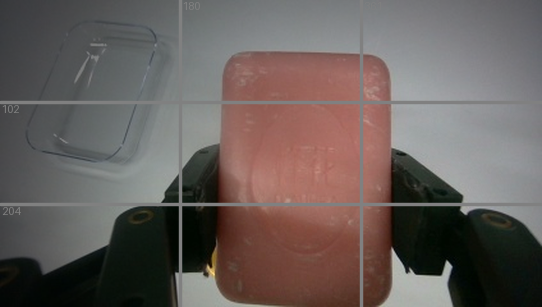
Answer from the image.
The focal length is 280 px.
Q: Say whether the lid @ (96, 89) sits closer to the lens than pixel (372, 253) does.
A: No.
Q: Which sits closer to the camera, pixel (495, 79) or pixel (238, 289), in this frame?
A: Pixel (238, 289).
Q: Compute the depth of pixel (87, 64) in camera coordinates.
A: 28.6 cm.
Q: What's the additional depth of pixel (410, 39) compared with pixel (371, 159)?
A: 17.5 cm.
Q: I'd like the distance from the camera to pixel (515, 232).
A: 6.0 cm.
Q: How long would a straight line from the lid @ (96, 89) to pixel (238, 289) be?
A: 27.8 cm.
